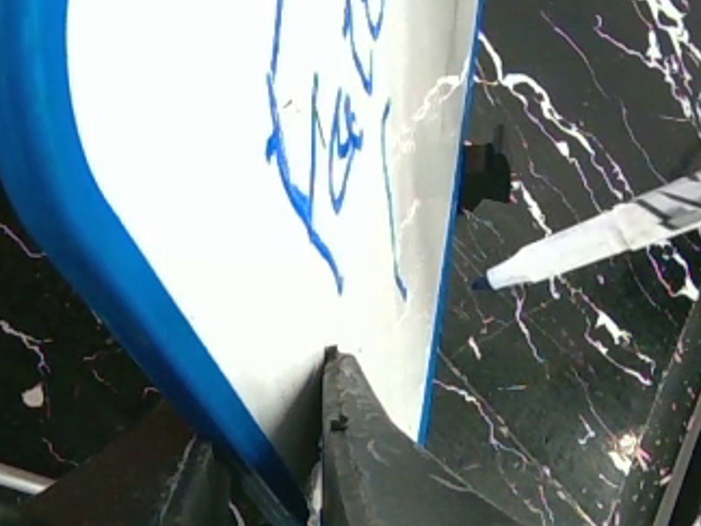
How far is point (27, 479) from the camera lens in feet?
0.683

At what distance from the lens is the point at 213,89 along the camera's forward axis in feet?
0.300

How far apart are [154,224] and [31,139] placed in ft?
0.065

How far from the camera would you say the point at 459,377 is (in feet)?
1.017

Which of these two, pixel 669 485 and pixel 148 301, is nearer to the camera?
pixel 148 301

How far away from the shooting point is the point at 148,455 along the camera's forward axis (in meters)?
0.092

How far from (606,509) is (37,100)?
32.4 cm

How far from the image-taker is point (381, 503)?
83mm

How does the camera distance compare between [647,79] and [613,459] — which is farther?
[647,79]

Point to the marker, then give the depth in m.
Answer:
[667, 206], 0.172 m

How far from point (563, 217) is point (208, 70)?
300 millimetres

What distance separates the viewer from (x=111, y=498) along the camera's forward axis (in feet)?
0.256

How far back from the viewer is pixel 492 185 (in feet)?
1.091

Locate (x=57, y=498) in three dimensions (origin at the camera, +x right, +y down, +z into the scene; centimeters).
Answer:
(-2.8, 2.3, 7.8)

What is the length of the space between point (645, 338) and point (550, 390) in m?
0.072

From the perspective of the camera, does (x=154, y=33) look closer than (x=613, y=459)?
Yes

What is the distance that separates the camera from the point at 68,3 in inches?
2.45

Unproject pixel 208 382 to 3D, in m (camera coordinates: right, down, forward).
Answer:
(-0.016, 0.013, 0.092)
